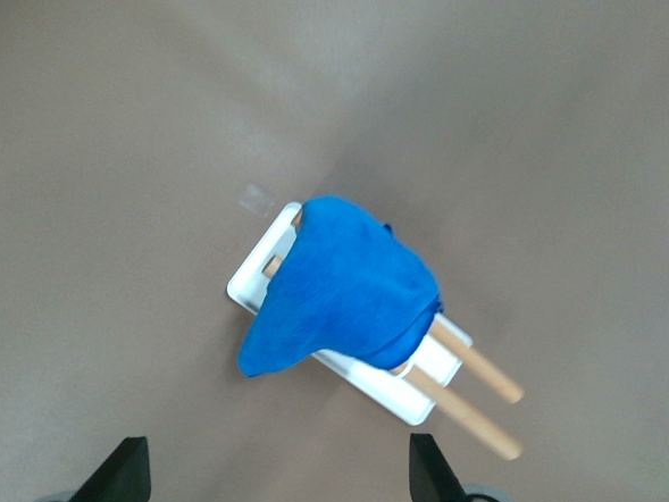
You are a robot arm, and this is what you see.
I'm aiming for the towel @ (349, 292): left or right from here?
right
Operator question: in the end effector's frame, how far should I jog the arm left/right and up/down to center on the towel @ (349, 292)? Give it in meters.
right 0.035, up 0.043
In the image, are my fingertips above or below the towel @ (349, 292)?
below
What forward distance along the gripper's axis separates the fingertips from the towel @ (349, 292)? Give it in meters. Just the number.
0.116
